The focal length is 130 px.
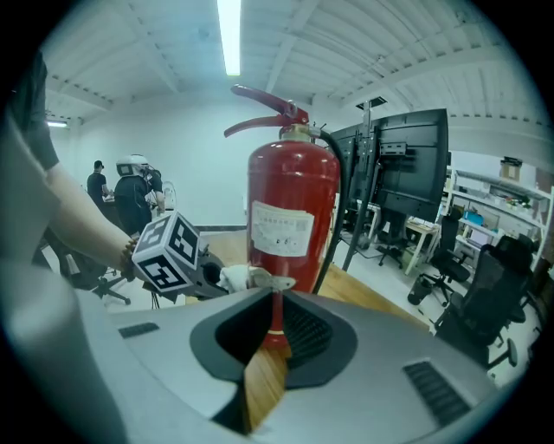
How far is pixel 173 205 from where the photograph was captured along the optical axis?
6.579ft

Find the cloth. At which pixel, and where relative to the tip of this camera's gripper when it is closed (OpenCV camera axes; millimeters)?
(236, 278), offset (-65, 56, 121)

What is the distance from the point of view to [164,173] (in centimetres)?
183.0

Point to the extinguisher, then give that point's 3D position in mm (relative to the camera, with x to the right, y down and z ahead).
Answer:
(293,209), at (18, -12, 134)

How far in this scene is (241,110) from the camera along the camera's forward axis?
72.35 inches

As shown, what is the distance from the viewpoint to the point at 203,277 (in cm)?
19.9

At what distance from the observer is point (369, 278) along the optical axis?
1408 millimetres

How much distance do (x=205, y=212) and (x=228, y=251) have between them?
79.23 inches

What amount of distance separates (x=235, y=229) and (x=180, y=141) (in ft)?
6.254

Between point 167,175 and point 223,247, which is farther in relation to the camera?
point 167,175

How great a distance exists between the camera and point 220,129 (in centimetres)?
186.6

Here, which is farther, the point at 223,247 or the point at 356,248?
the point at 356,248

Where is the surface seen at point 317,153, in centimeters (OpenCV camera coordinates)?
(4.3, -7.0, 12.3)

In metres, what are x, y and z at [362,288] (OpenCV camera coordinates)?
(0.329, 0.257, 0.409)

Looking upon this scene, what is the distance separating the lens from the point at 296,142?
0.427 feet

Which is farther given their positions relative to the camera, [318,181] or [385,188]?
[385,188]

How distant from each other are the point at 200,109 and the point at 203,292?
2.769 metres

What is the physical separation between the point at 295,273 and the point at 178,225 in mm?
171

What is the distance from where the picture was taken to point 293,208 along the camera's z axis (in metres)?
0.134
